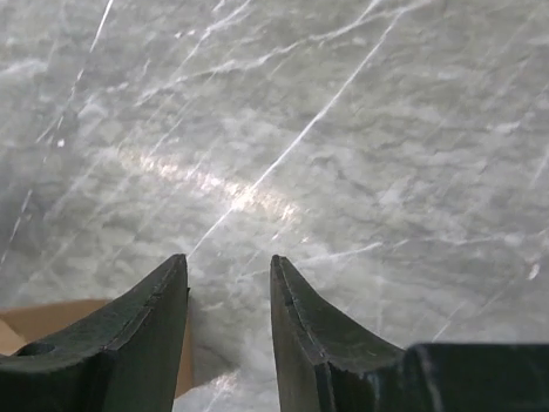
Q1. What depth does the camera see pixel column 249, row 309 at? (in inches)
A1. I'd say 11.5in.

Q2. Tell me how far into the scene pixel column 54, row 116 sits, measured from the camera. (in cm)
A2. Maybe 35.0cm.

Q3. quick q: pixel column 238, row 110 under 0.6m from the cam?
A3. yes

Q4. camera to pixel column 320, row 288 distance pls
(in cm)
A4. Pixel column 320, row 288 sits about 28.6cm away.

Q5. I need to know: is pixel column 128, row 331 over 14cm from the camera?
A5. no

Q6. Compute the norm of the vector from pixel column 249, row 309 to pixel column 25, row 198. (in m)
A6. Best guess: 0.197m.

